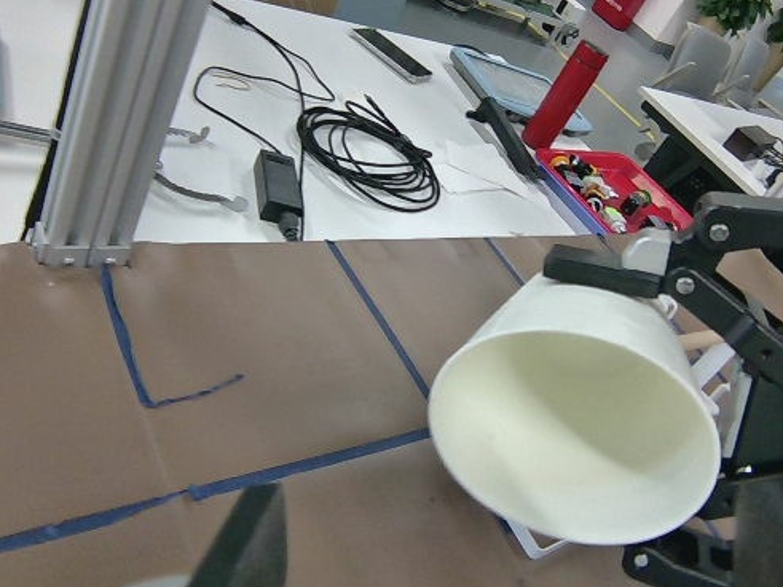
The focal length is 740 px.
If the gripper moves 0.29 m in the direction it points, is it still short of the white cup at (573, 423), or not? nope
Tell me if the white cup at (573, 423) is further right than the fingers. yep
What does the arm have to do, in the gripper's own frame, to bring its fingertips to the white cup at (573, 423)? right: 0.033 m / down: 0.039 m / forward: 0.145 m
